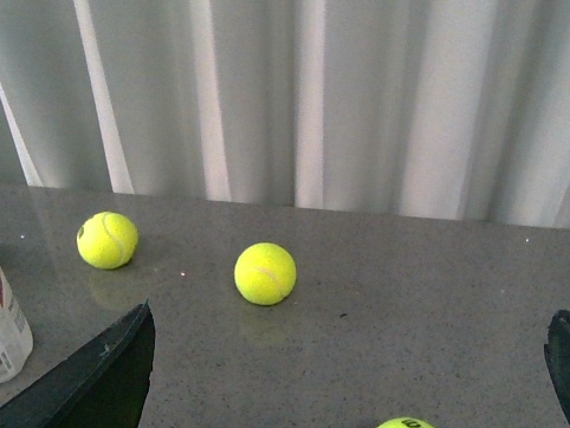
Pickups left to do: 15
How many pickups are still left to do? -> There are 15 pickups left to do.
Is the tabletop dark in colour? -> Yes, the tabletop is a dark grey.
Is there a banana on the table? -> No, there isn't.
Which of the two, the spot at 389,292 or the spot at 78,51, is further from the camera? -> I think the spot at 78,51.
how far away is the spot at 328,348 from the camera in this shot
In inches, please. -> It's about 18.5 in away.
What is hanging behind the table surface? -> A pale grey-white curtain hangs behind the table surface.
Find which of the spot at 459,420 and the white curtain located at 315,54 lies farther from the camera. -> I'd go with the white curtain located at 315,54.
